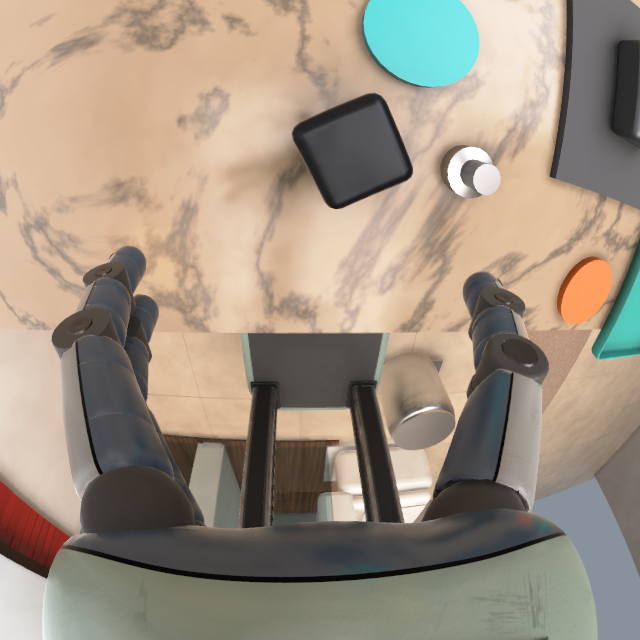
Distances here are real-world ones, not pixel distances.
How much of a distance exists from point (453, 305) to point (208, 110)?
237 mm

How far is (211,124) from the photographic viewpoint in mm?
172

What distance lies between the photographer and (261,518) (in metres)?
0.718

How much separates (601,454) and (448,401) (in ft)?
11.137

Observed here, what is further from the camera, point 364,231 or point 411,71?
point 364,231

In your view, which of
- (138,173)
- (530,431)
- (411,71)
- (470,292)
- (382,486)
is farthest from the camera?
(382,486)

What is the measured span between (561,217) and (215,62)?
0.934 feet

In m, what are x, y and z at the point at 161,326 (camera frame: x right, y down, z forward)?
(-0.136, 0.006, 0.257)

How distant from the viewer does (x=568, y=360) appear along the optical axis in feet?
5.045

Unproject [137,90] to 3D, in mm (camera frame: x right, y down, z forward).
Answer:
(-118, -148, 151)

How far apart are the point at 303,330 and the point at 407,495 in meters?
1.639

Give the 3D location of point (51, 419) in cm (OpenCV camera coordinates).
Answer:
(-127.3, 47.2, 112.8)

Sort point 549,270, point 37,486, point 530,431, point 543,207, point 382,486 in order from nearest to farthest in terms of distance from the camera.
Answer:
point 530,431 < point 543,207 < point 549,270 < point 382,486 < point 37,486

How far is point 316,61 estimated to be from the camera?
0.153 m

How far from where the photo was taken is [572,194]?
0.202 meters

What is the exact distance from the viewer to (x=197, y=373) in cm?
143.5

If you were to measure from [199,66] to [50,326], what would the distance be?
274 mm

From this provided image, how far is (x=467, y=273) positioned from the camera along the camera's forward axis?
0.796 ft

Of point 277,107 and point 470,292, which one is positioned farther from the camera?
point 277,107

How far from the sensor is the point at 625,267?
242 millimetres

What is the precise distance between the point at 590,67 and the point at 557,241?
0.156 m

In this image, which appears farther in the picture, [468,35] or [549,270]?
[549,270]

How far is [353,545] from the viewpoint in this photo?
3.1 centimetres
